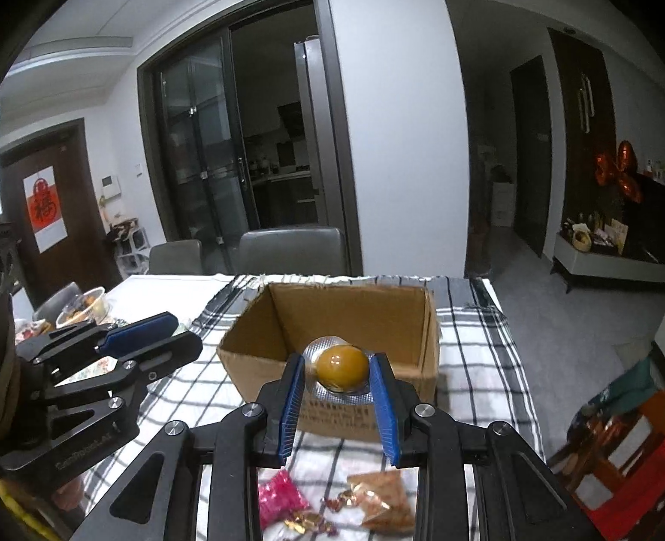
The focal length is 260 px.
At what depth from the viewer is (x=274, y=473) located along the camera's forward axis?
253mm

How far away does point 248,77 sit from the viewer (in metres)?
2.977

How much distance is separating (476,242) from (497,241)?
0.955 meters

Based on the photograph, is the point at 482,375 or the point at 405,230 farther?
the point at 405,230

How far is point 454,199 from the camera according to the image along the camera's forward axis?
1.216 metres

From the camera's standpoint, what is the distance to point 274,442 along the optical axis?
6.6 cm

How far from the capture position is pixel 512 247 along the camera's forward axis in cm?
237.4

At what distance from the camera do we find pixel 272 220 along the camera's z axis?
3695mm

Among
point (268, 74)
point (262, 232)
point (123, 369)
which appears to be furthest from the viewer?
point (268, 74)

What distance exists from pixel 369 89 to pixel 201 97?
114.2 centimetres

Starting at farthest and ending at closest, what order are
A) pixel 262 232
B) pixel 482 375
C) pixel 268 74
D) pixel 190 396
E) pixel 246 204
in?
1. pixel 268 74
2. pixel 246 204
3. pixel 262 232
4. pixel 190 396
5. pixel 482 375

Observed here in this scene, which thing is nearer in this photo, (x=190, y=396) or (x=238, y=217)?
(x=190, y=396)

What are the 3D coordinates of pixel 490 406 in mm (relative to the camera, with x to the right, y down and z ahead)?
(224, 188, 288)

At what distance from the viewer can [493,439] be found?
0.184 feet

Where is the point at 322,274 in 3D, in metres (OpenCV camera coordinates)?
(-0.028, 0.010, 0.747)

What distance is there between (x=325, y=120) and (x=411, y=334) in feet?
4.372

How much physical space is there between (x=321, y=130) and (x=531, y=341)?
1.762 m

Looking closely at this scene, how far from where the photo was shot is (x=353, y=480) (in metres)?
0.214

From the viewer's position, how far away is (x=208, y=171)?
161.8cm

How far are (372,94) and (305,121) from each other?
1.737 feet

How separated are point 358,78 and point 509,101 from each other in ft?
8.531

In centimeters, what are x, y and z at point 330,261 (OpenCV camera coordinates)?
(-0.4, -2.5, 74.2)

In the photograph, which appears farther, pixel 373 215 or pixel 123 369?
pixel 373 215
